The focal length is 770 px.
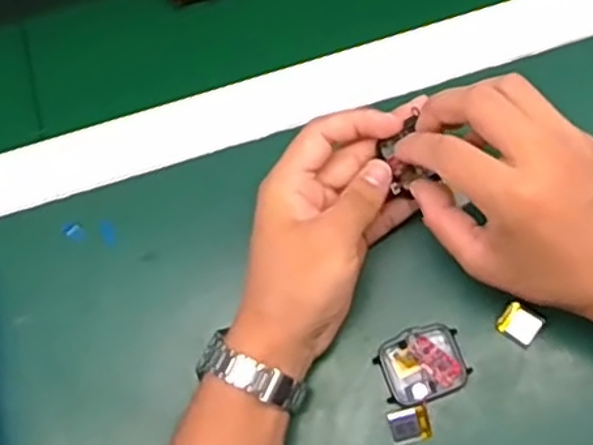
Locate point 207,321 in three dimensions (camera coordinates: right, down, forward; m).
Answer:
(-0.053, 0.059, 0.468)

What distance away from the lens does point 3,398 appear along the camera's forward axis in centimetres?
44.1

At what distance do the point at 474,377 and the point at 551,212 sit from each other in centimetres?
12.7

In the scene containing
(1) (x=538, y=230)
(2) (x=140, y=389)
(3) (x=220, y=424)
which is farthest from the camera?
(2) (x=140, y=389)

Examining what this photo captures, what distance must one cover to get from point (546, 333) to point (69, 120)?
0.323 metres

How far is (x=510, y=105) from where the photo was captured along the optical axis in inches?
13.95

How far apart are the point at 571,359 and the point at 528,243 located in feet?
0.359

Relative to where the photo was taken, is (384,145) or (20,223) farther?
(20,223)

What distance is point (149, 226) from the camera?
0.477m

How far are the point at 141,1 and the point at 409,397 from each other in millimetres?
308

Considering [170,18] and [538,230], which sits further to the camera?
[170,18]

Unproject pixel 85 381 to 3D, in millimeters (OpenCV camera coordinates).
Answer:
(-120, 91, 451)

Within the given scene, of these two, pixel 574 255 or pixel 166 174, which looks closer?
pixel 574 255

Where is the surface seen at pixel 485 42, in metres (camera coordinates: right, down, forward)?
(0.123, -0.117, 0.490)

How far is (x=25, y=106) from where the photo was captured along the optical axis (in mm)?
502

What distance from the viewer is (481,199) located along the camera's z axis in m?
0.345

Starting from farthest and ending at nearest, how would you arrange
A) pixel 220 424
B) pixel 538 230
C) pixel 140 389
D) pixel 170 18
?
1. pixel 170 18
2. pixel 140 389
3. pixel 220 424
4. pixel 538 230

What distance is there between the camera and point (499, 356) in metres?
0.426

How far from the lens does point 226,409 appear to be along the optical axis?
0.383 m

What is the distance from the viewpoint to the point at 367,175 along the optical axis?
407 millimetres

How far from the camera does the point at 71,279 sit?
466 millimetres

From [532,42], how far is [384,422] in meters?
0.251

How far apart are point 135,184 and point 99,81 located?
0.079 m
